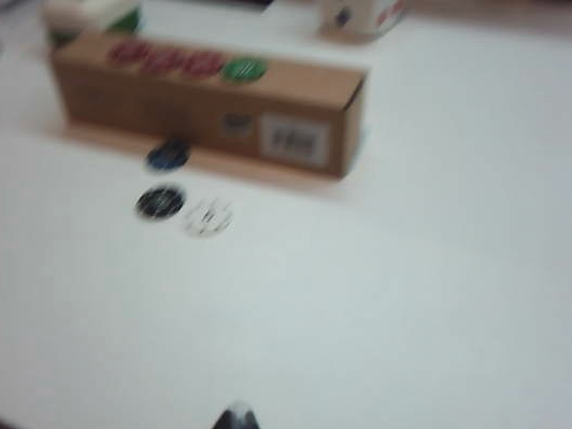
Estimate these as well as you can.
The camera is separated from pixel <490, 46> by 0.576 meters.
The camera sees pixel <259, 83> at a depth of 0.406 meters.
Measured from the camera, the farther of pixel <18, 160> and pixel <335, 314> is pixel <18, 160>.
In this image, the depth of pixel <258, 136> is roughly 0.421 meters.
Judging by eye, pixel <338, 126> is 0.386 meters from the camera.
Seen from the camera, pixel <398, 161> lies at a depth of 0.432 meters.
